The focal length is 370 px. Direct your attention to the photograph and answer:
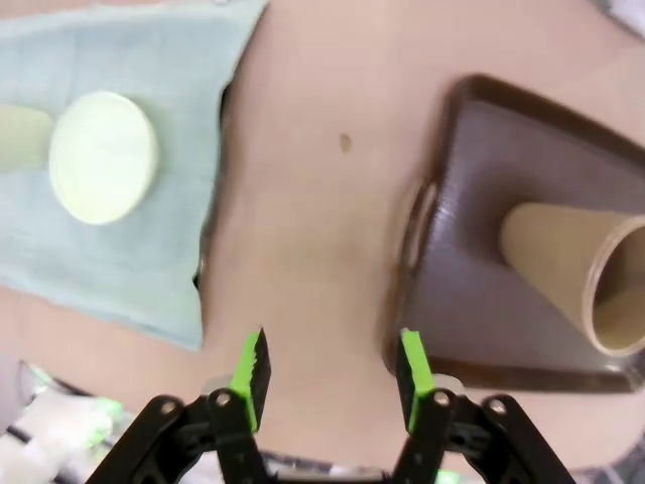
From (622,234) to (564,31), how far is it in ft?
0.837

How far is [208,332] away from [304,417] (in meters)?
0.143

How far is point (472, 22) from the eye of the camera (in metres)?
0.274

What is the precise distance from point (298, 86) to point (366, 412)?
1.106 feet

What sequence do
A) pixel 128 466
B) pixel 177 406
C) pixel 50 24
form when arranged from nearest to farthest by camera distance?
pixel 128 466
pixel 177 406
pixel 50 24

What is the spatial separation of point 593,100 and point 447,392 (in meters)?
0.356

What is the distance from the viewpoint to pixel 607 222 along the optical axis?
165 mm

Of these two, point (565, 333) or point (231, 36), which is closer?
point (231, 36)

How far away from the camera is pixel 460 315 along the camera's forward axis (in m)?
0.338

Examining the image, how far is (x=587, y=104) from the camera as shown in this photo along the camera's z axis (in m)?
0.284

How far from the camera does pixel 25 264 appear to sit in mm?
331

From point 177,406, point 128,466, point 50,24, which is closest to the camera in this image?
point 128,466

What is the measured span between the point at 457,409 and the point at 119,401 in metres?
0.444

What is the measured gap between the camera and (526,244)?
0.255 metres

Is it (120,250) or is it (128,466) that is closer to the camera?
(128,466)

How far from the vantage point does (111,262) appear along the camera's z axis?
0.336 m

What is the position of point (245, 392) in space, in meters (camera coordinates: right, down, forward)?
(-0.025, 0.045, 0.108)

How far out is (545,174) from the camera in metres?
0.302

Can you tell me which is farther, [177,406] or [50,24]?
[50,24]

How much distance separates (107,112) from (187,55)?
8.9 cm

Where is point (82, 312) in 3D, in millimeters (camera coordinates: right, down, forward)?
(-284, 74, 362)

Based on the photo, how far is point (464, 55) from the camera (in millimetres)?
283

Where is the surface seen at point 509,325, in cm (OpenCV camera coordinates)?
(19.1, 7.8, 33.9)
